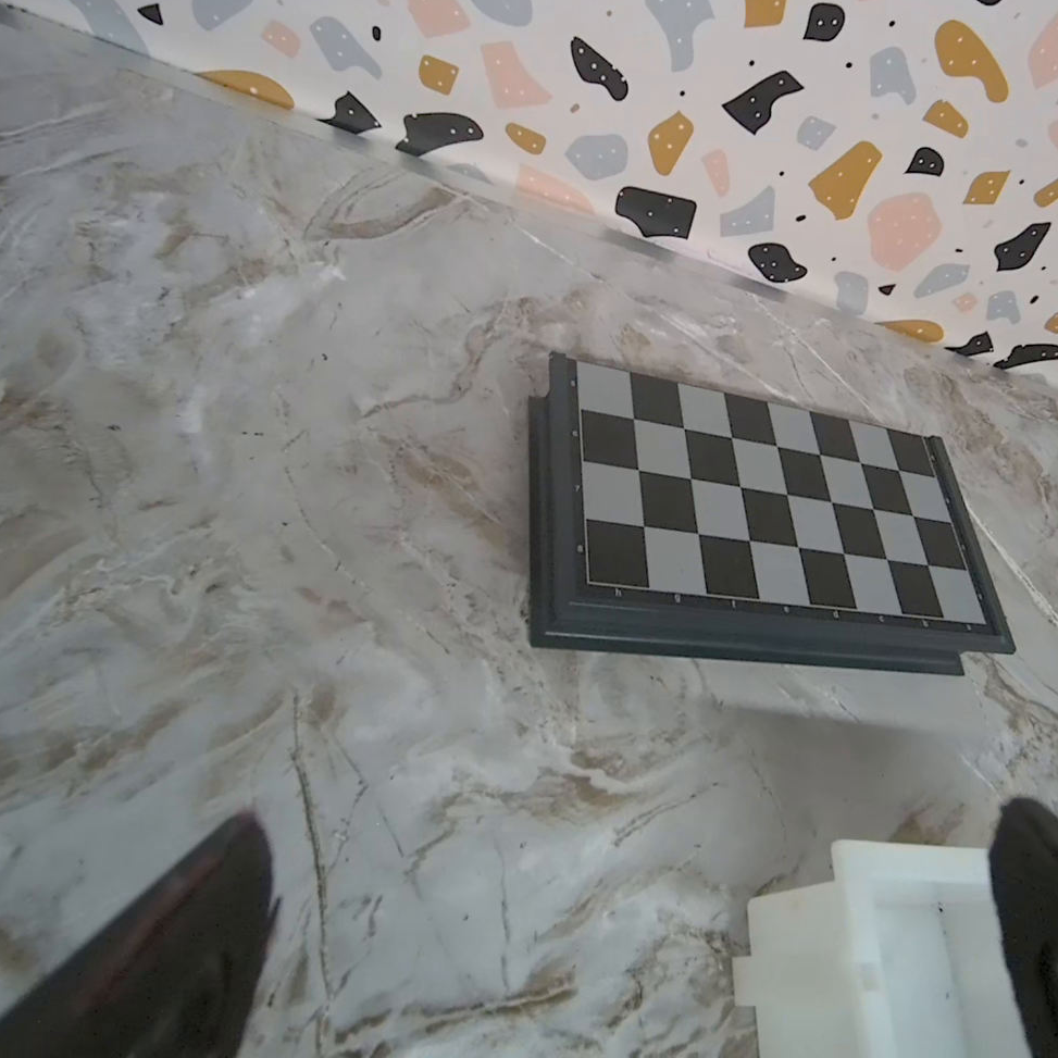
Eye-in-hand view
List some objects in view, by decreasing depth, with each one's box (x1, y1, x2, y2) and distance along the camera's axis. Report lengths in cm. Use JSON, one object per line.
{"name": "black and white checkerboard", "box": [536, 357, 1011, 671], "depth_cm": 35.3}
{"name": "white plastic bin", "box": [732, 841, 1030, 1058], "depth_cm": 30.9}

